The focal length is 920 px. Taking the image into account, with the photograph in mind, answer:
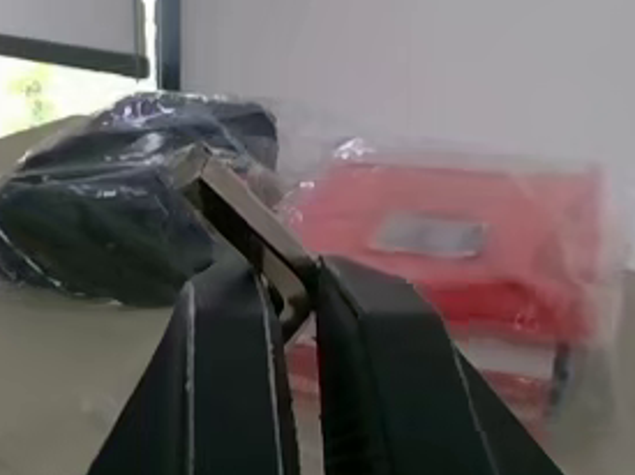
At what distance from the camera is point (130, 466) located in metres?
0.064

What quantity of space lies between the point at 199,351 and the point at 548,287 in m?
0.429

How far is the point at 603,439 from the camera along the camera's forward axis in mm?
451

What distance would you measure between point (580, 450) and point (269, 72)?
526 millimetres

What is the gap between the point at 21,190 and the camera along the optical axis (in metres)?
0.572

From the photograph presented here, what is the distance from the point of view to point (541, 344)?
0.473 meters

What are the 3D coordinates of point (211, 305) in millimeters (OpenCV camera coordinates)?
(-9, 6, 80)

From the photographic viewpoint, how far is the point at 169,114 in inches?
27.66

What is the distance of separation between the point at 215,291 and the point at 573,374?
1.437 ft

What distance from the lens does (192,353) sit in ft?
0.239

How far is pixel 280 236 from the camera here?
0.319 ft

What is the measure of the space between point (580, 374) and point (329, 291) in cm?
43.1

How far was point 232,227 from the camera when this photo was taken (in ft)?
0.314

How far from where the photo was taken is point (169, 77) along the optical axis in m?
0.918

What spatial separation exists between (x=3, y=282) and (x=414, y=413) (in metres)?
0.549

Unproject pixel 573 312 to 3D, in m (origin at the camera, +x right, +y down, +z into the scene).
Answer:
(0.125, 0.037, 0.478)

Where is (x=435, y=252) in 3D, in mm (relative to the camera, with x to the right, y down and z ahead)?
(61, 8, 501)
